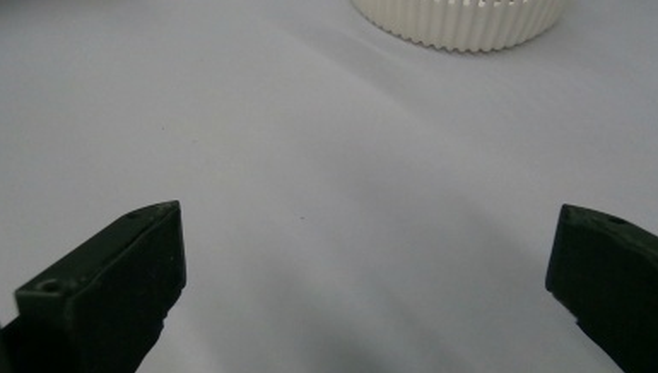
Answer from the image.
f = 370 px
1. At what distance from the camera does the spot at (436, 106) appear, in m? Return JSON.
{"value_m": 0.201}
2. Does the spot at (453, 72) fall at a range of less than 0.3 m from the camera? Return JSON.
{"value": true}
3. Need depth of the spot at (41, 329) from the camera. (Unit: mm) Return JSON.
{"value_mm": 56}
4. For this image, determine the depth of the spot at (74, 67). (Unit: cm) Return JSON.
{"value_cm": 25.6}
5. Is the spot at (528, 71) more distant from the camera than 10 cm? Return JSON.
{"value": true}
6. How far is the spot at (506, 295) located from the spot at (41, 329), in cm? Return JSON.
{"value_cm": 14.0}
